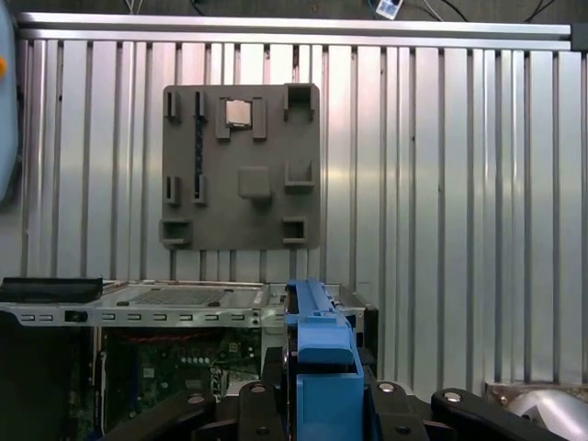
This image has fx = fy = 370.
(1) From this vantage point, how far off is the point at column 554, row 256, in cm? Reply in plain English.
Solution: Estimated at 49 cm.
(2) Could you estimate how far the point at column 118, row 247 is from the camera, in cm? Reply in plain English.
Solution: Somewhere near 48 cm.
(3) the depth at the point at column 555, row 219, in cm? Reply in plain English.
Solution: About 49 cm from the camera.
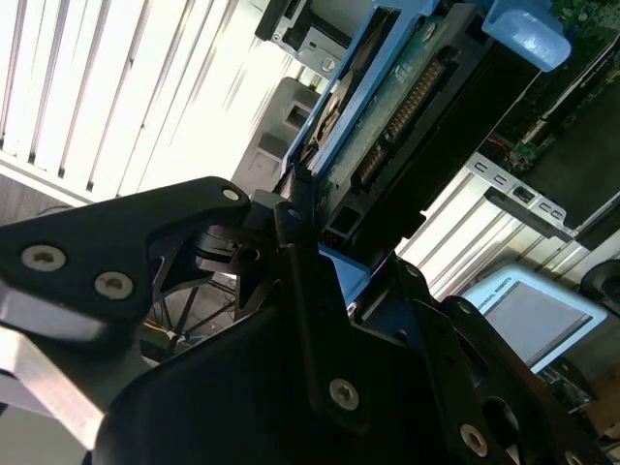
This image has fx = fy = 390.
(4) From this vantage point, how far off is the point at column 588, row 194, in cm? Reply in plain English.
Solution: Estimated at 36 cm.
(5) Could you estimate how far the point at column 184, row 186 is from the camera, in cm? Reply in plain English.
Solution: Somewhere near 10 cm.
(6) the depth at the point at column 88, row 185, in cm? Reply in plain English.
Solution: About 54 cm from the camera.
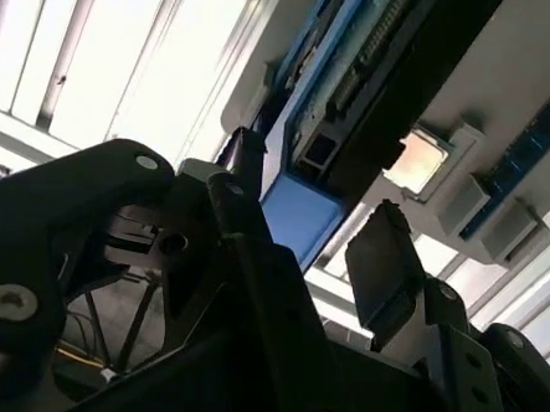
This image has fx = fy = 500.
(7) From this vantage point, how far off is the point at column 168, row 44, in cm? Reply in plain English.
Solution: Estimated at 27 cm.
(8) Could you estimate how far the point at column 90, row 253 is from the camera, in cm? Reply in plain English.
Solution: Somewhere near 10 cm.
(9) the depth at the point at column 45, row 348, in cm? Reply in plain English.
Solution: About 6 cm from the camera.
